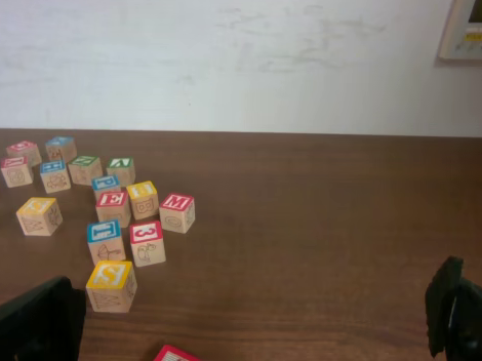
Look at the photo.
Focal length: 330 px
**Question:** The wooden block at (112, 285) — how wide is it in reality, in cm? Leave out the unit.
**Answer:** 4.2

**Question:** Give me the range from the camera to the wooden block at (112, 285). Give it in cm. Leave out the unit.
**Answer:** 27.2

